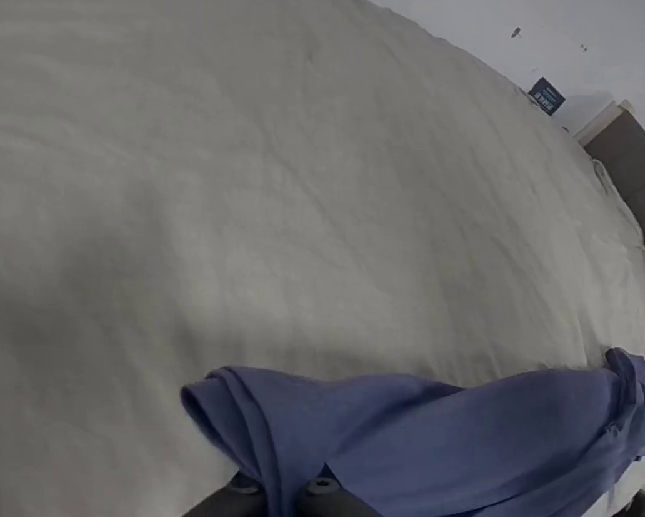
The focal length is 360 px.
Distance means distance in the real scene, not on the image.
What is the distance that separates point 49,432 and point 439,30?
1.27 meters

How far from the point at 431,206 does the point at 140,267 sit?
0.837ft

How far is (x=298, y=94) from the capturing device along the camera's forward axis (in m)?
0.31

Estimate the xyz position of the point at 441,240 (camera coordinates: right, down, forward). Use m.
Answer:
(0.105, -0.017, 0.304)

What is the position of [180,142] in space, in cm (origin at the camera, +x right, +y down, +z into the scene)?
(-9.2, -8.0, 21.9)

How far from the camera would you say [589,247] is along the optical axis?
0.56 m

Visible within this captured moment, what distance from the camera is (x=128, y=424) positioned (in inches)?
4.99

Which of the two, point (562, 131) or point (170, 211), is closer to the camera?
point (170, 211)

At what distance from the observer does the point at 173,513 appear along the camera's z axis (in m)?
0.12

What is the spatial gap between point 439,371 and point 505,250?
198mm

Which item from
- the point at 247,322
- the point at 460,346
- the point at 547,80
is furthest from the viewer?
the point at 547,80

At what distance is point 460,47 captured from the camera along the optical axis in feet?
3.32

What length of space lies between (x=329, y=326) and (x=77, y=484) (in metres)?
0.15

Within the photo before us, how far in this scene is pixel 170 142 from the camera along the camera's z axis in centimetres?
21.5

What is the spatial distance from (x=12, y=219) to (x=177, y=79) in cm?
17.2

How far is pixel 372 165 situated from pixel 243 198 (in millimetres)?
134

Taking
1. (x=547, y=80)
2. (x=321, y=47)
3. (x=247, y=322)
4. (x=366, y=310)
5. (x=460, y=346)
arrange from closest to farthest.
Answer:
(x=247, y=322) → (x=366, y=310) → (x=460, y=346) → (x=321, y=47) → (x=547, y=80)

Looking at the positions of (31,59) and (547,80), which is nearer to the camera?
(31,59)

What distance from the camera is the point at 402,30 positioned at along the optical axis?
716mm

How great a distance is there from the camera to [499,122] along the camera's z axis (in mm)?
633

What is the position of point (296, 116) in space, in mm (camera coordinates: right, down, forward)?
(-20, -122, 292)

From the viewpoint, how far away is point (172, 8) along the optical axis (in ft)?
1.03

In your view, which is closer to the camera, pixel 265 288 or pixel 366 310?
pixel 265 288
